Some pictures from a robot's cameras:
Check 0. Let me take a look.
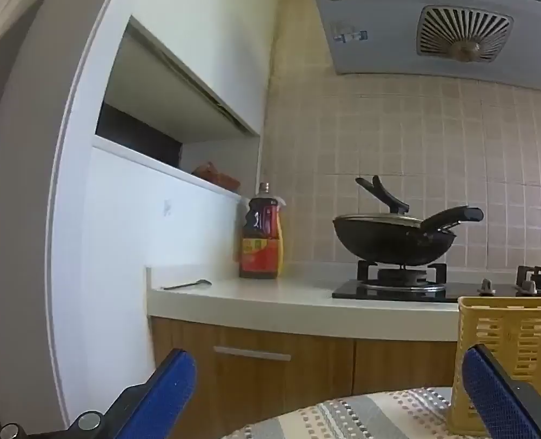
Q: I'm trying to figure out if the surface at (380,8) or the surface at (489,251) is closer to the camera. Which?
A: The surface at (380,8) is the nearer one.
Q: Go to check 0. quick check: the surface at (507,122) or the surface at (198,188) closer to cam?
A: The surface at (198,188), I think.
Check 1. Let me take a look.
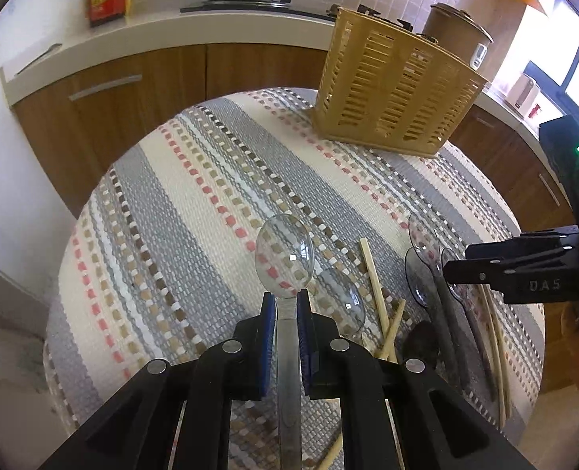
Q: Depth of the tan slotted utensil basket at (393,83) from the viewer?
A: About 19.2 cm from the camera.
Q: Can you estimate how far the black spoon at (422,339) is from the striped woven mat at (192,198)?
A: Somewhere around 20.7 cm.
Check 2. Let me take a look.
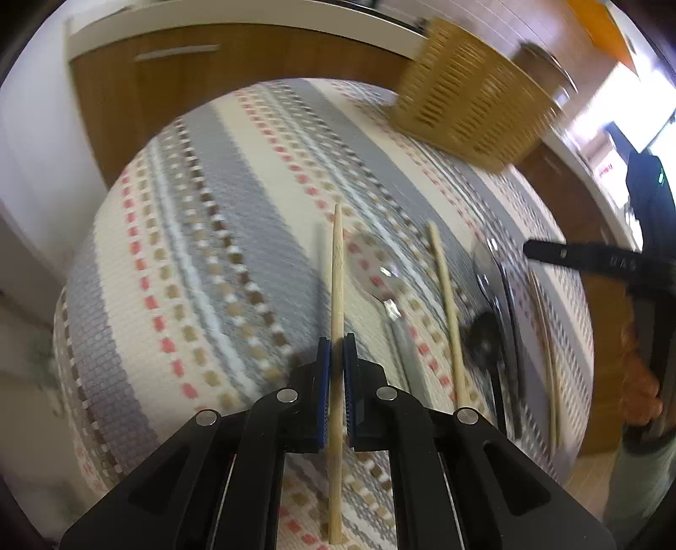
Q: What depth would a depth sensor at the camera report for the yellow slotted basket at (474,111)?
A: 21.4 cm, roughly.
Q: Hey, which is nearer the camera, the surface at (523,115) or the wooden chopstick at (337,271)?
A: Should be the wooden chopstick at (337,271).
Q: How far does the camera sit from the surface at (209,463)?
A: 5.3 cm from the camera.
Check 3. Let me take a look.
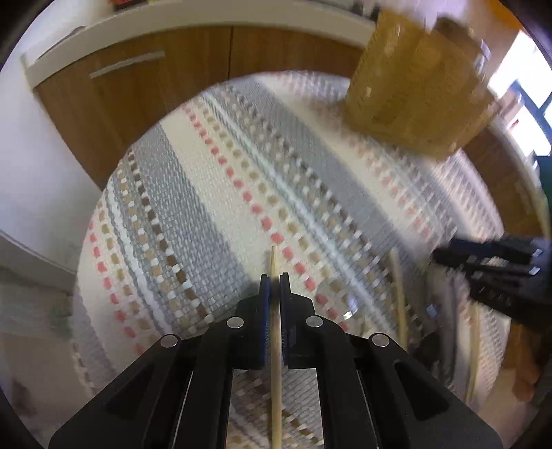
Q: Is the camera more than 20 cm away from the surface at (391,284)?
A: no
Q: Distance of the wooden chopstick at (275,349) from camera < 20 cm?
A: yes
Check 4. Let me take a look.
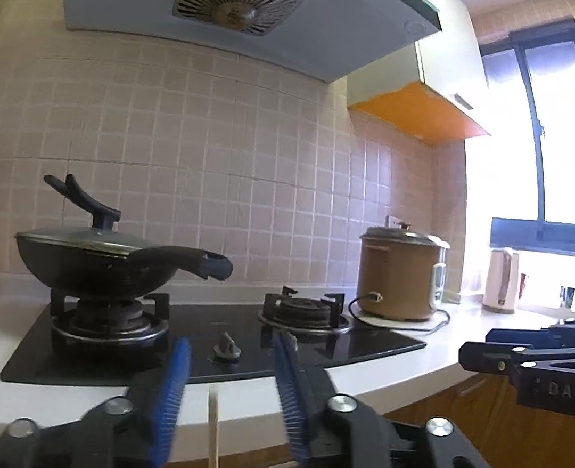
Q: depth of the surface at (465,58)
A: Its depth is about 103.4 cm.
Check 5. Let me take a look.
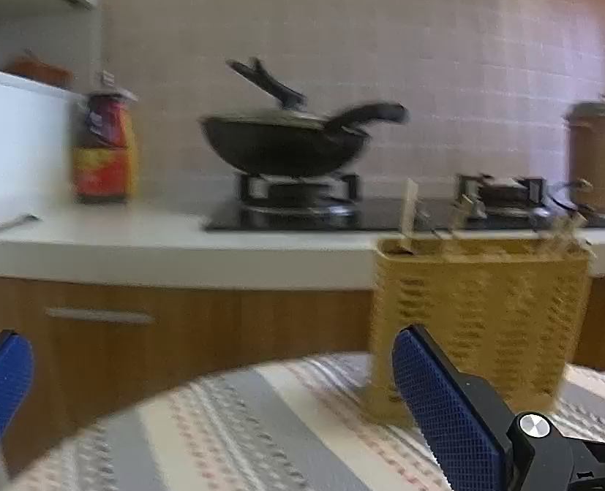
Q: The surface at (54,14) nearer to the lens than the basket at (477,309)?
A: no
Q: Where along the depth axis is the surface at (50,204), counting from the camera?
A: I'd say 78.9 cm.
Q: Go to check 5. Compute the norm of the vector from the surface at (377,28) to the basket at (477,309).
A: Around 92.3 cm.
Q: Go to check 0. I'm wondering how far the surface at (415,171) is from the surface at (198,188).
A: Roughly 70.6 cm.
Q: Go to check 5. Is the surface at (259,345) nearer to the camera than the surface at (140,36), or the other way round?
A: The surface at (259,345) is nearer the lens.
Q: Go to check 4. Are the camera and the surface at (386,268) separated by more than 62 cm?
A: yes
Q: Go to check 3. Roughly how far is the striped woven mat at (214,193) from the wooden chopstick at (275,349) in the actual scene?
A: I get 11.9 cm.
